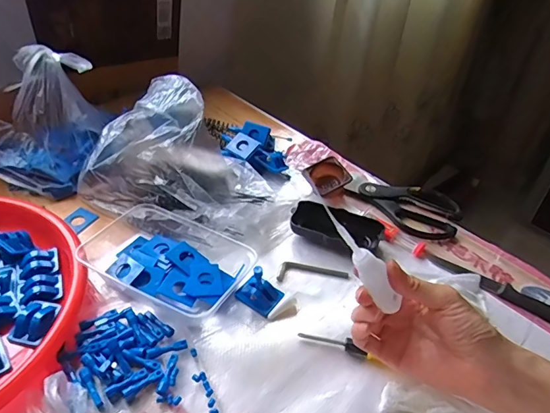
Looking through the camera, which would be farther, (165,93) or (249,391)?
(165,93)

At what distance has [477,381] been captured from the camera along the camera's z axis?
1.150 feet

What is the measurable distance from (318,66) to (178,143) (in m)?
0.796

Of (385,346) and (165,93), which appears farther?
(165,93)

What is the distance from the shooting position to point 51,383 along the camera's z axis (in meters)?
0.326

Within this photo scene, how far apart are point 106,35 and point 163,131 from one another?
1.059 feet

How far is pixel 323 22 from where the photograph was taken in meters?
1.110

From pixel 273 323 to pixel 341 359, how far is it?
7.5 cm

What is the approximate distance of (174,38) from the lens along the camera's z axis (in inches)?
31.83

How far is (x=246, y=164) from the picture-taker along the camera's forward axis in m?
0.593

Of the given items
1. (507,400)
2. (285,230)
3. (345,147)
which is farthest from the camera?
(345,147)

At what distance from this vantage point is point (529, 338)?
468 mm

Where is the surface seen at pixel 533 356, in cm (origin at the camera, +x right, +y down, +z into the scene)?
(20.5, 11.9, 35.7)

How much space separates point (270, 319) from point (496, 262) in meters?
0.289

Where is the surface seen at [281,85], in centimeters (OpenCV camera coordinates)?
(1.8, -33.9, 123.3)

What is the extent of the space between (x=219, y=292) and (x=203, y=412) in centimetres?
12.2

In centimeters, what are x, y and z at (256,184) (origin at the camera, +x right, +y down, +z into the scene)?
(-2.4, -3.0, 57.9)

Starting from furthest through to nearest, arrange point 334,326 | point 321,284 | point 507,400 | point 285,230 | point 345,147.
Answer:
point 345,147 → point 285,230 → point 321,284 → point 334,326 → point 507,400

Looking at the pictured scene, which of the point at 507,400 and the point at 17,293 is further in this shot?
the point at 17,293

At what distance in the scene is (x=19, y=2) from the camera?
2.079 feet

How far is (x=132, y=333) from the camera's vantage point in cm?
42.1

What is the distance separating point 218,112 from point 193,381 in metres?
0.506

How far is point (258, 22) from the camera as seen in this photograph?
1.106 metres
